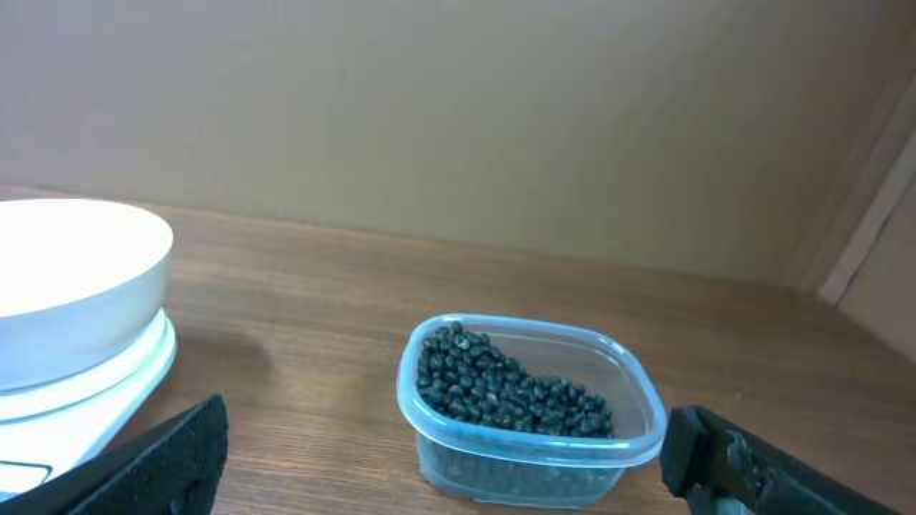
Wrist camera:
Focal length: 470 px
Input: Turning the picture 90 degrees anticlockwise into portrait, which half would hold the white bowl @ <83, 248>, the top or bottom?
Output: bottom
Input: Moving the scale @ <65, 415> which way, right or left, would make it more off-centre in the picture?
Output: left
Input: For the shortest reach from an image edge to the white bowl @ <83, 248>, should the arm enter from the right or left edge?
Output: left
